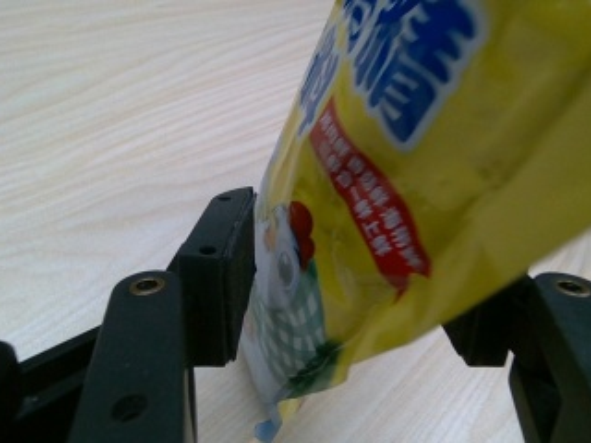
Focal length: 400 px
Query: In this picture, how far from the camera is the pouch located at (433, 174)? Use millimeters. No need to be exact.
Result: approximately 55 millimeters
Query: Tell me the distance from the viewpoint to pixel (244, 150). Use millimeters. No need to be exact.
Result: approximately 250 millimeters
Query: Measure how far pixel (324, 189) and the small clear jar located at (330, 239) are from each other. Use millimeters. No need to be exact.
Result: not in the image
